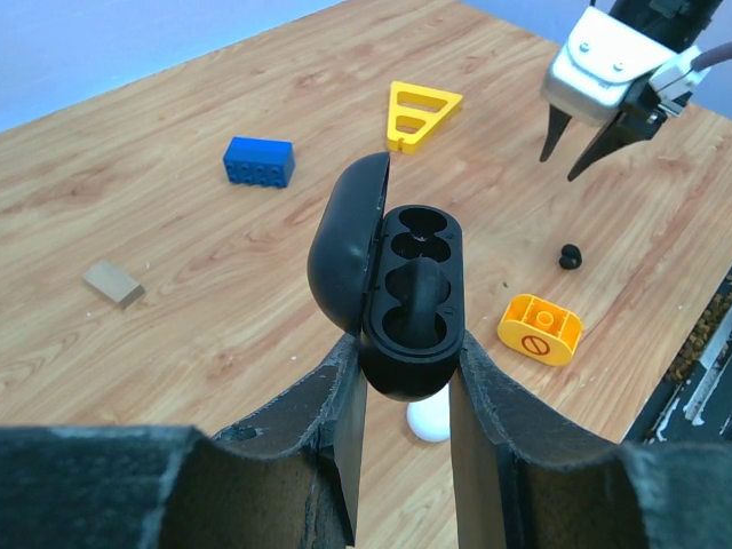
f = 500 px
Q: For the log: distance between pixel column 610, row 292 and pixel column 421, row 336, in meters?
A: About 0.403 meters apart.
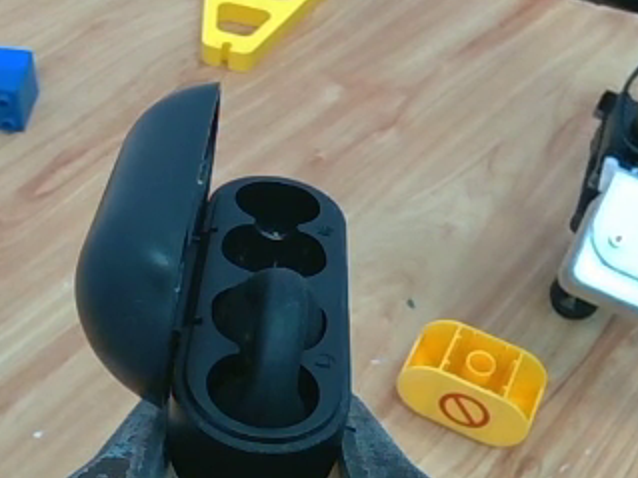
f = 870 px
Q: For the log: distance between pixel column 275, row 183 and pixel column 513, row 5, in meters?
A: About 0.570 meters apart.
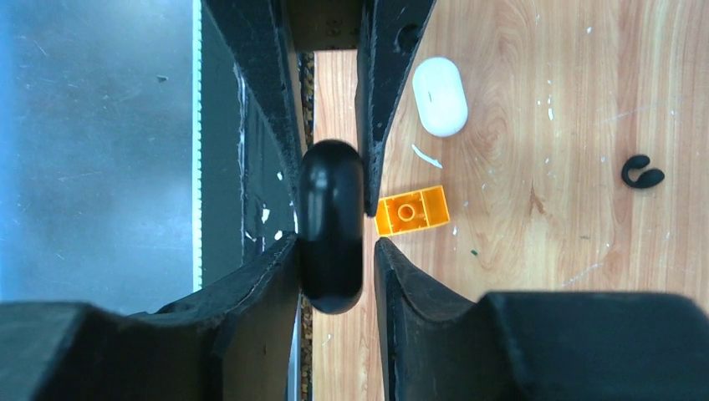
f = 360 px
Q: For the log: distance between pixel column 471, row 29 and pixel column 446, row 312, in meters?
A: About 0.306 meters apart.
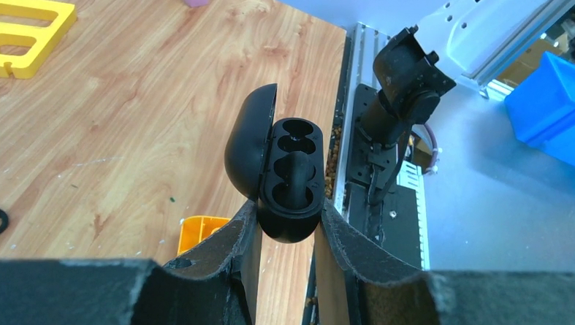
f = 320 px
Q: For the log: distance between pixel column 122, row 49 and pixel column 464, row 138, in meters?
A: About 0.548 meters apart.
